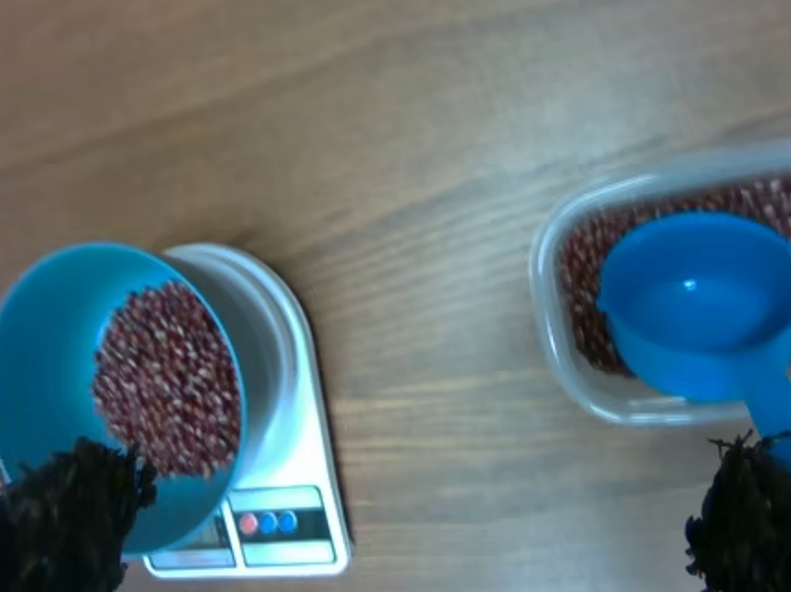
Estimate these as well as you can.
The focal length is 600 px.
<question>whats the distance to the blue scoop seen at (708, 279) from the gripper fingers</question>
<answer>About 0.245 meters from the blue scoop seen at (708, 279).</answer>
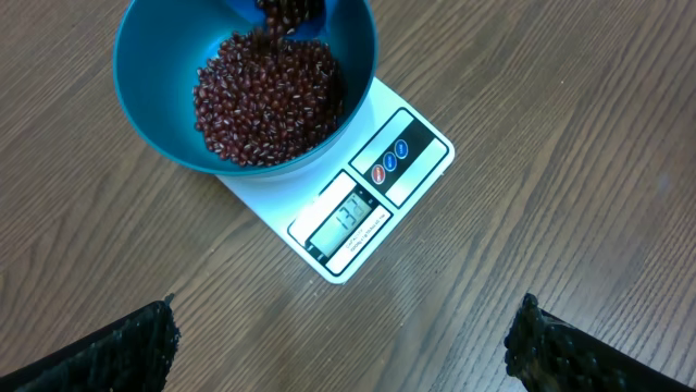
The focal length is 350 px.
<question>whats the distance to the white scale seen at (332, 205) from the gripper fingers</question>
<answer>About 0.189 meters from the white scale seen at (332, 205).</answer>
